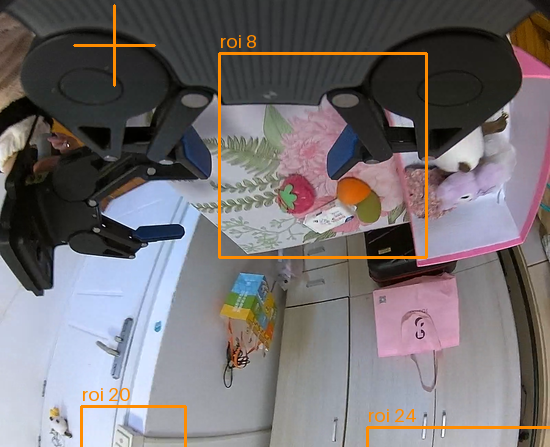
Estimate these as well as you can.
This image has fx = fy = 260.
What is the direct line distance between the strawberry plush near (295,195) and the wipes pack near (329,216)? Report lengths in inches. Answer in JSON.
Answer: {"answer_in": 3.3}
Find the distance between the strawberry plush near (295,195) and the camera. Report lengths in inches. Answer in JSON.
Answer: {"answer_in": 14.8}
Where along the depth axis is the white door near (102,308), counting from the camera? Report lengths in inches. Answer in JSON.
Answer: {"answer_in": 34.0}
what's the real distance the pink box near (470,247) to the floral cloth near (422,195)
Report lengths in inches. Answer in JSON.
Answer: {"answer_in": 4.9}
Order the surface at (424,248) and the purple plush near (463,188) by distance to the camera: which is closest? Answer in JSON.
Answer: {"answer": "purple plush near (463,188)"}
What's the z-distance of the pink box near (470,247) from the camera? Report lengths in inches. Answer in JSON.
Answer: {"answer_in": 12.5}
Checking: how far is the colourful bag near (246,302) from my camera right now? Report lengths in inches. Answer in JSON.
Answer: {"answer_in": 34.1}
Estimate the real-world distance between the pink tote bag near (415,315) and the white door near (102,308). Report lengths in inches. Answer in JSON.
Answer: {"answer_in": 47.5}
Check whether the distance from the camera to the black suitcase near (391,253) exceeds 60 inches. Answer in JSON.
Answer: {"answer": false}
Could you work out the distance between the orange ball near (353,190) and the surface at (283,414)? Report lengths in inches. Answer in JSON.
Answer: {"answer_in": 41.0}
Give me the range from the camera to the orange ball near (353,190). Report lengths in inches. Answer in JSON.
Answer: {"answer_in": 14.4}
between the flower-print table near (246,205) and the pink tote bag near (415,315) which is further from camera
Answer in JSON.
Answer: {"answer": "pink tote bag"}
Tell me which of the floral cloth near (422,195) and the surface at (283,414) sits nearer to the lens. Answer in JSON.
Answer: {"answer": "floral cloth near (422,195)"}
